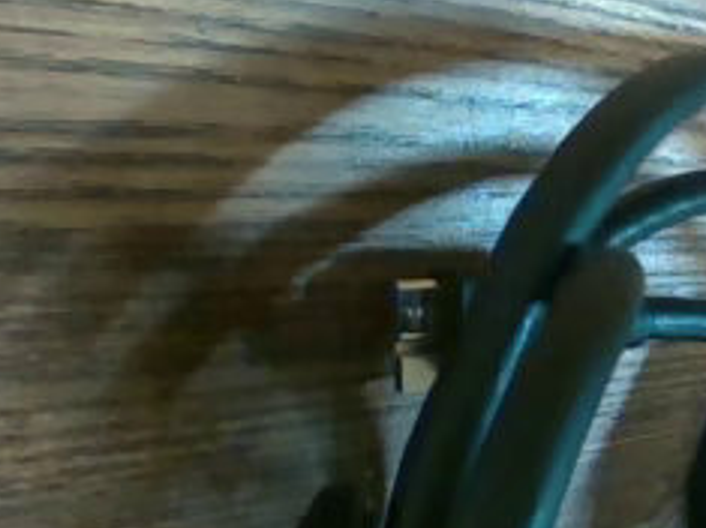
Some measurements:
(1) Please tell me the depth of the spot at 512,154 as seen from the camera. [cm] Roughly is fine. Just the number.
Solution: 12
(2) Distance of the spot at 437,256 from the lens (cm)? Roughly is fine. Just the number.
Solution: 12
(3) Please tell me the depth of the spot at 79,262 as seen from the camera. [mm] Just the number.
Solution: 95
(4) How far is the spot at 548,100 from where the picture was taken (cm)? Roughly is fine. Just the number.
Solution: 12
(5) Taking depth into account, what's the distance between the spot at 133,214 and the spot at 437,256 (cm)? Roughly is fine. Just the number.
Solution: 4
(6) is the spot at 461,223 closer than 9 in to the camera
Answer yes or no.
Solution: yes
